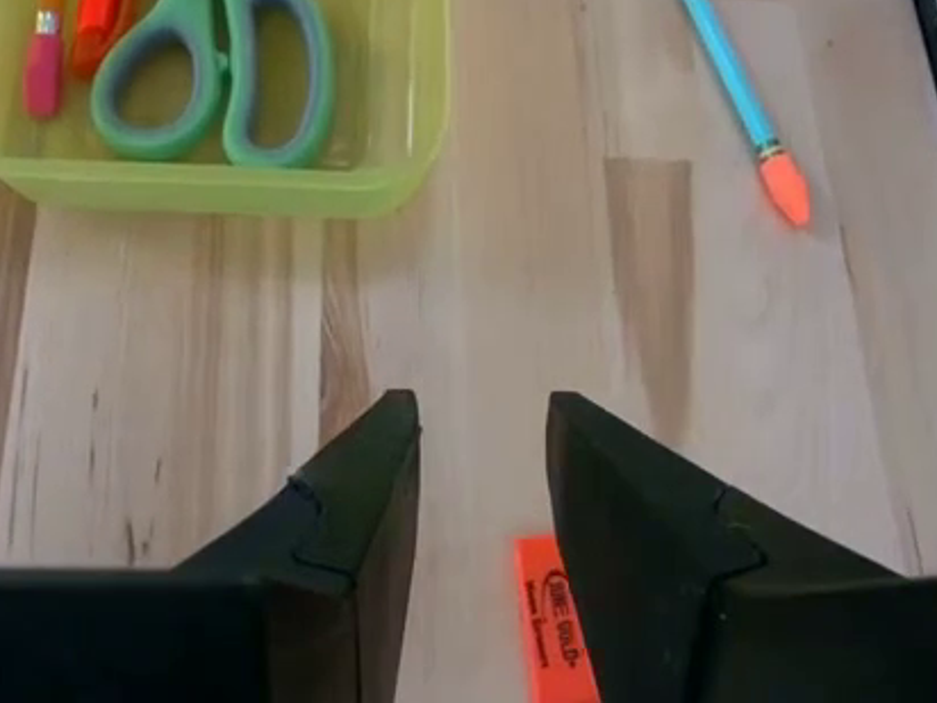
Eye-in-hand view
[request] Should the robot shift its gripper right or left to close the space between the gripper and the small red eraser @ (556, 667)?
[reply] Right
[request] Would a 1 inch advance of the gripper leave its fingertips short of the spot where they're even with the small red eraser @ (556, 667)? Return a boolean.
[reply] True
